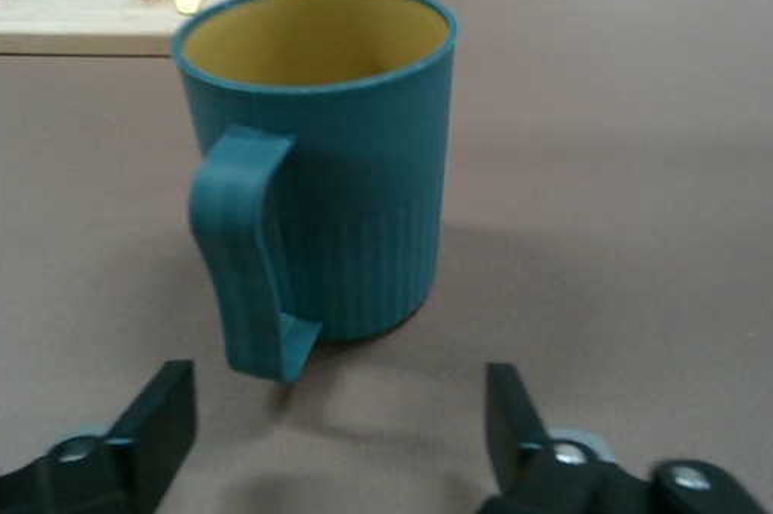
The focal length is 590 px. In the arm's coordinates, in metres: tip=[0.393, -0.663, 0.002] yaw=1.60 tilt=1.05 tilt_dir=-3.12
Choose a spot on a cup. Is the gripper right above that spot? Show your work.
Cup: pixel (320, 169)
Spot straight below the gripper: (341, 431)
Offset right in the picture ≈ -0.002 m
Offset up in the picture ≈ 0.025 m
Picture right, in the arm's axes = (cos(yaw), sin(yaw)) = (cos(1.60), sin(1.60)) = (-0.029, 1.000)
Picture up, in the arm's axes = (-sin(yaw), cos(yaw)) = (-1.000, -0.029)
Move = offset right · picture right + offset up · picture up = -0.002 · (-0.029, 1.000) + 0.025 · (-1.000, -0.029) = (-0.025, -0.003) m
Goal = tip + move = (0.393, -0.663) + (-0.025, -0.003) = (0.368, -0.666) m
Distance to move = √((-0.025)² + (-0.003)²) = 0.025 m
Lined up (within 0.02 m)? 0.025 ≥ 0.02, so no
